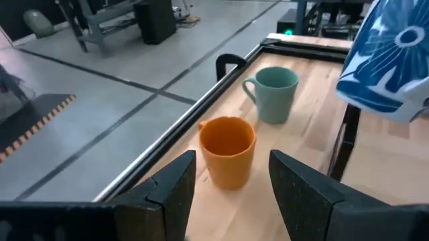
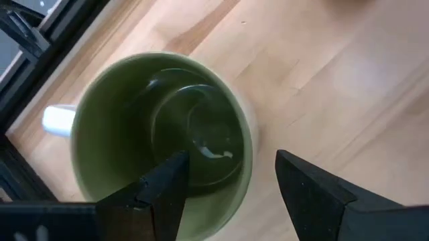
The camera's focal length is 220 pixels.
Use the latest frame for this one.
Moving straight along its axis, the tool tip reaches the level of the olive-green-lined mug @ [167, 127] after 65 millimeters.
